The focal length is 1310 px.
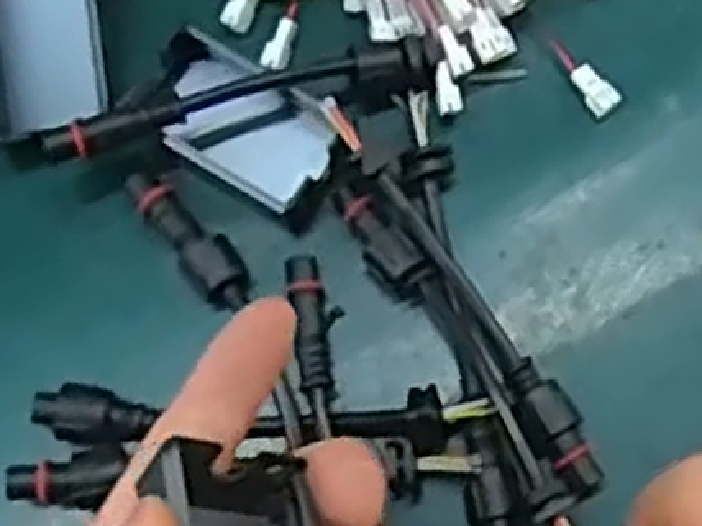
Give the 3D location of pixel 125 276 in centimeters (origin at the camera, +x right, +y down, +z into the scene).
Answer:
(-5.6, 0.3, 33.1)

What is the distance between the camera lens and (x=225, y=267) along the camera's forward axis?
0.31 metres

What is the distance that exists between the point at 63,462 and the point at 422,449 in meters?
0.08

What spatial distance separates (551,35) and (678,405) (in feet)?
0.33

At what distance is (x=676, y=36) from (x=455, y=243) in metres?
0.08

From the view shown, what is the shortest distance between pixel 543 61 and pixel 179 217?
0.10m

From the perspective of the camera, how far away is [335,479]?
244 millimetres

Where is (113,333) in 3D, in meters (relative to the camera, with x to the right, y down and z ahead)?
(-0.058, 0.017, 0.328)

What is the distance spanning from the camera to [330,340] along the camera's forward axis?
0.32 meters

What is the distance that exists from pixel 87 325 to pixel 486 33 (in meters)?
0.12

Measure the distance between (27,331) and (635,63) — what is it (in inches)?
6.58

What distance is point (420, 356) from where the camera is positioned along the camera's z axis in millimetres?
313

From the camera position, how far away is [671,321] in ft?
1.03

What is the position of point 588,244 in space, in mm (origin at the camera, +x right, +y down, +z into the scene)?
(58, -4, 319)

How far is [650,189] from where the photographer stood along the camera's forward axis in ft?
1.06

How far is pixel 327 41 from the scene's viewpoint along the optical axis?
0.34 meters

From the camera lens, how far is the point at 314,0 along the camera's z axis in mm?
340

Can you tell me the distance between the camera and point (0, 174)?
34.1 centimetres
